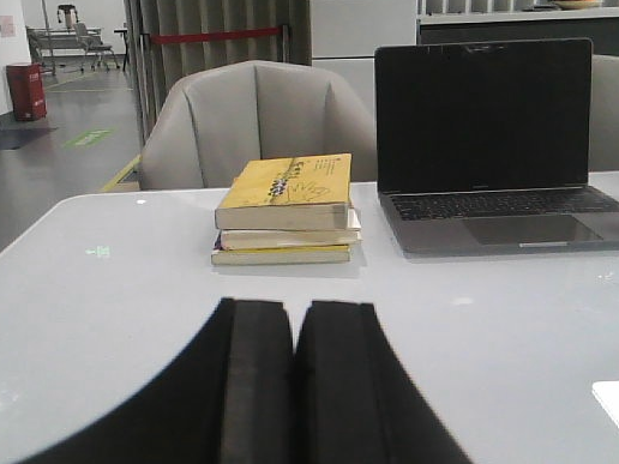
Estimate how far from the lens the surface at (139, 361) is. Roughly is fine.
Answer: 0.48 m.
If I'm looking through this camera, how far away is the surface at (73, 234)? Roughly is fine.
Answer: 0.76 m.
From the camera's viewpoint, is the surface at (336, 157) closer in than the surface at (479, 320)? (Y/N)
Answer: N.
What's the z-distance of the surface at (461, 325) from the camera? Roughly is fine.
Answer: 0.52 m.
Depth of the surface at (185, 330) from the viewer? Roughly is fine.
Answer: 0.53 m.
Is distance camera to the surface at (235, 222) smaller than 0.5 m? (Y/N)
Answer: N.
distance the surface at (336, 157) and the surface at (461, 325)
Roughly is fine.
Answer: 0.35 m.
How far apart are the surface at (479, 320) and the surface at (139, 361) in real space, point to point? Roughly is fine.
Answer: 0.29 m.
